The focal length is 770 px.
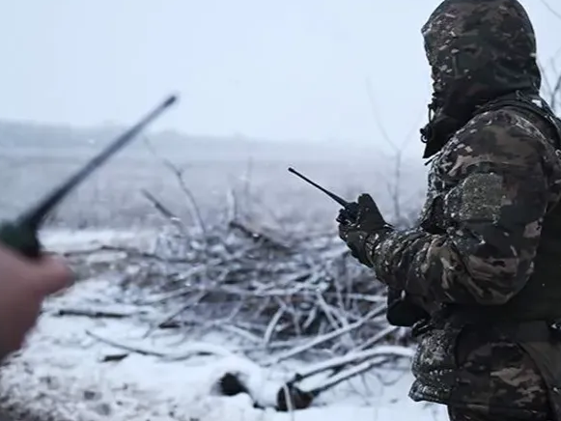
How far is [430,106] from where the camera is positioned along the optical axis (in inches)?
107

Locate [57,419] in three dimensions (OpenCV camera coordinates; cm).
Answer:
(-151, 142, 531)

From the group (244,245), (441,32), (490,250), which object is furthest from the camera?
(244,245)

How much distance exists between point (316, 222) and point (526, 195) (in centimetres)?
676

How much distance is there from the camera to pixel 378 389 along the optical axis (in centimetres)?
601

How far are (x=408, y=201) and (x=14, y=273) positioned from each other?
276 inches

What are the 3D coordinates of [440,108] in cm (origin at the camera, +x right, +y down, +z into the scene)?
(56, -36, 265)

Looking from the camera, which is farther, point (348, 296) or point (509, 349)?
point (348, 296)

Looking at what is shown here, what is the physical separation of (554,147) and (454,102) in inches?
15.0

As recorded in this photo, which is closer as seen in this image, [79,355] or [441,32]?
[441,32]

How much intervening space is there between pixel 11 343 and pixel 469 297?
1.55 meters

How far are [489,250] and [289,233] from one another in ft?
19.4

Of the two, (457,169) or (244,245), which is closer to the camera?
(457,169)

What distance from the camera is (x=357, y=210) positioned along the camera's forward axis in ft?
9.24

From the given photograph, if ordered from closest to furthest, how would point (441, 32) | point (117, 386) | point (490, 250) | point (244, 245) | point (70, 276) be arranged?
1. point (70, 276)
2. point (490, 250)
3. point (441, 32)
4. point (117, 386)
5. point (244, 245)

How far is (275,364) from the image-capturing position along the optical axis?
20.9ft

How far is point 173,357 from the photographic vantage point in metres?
6.60

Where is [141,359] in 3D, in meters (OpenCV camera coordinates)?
(-1.19, 1.28, 6.68)

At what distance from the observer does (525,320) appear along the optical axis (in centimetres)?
243

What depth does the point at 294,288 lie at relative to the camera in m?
7.13

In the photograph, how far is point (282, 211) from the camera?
9.08 metres

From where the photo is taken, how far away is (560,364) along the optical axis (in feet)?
8.14

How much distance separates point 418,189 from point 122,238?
354 cm
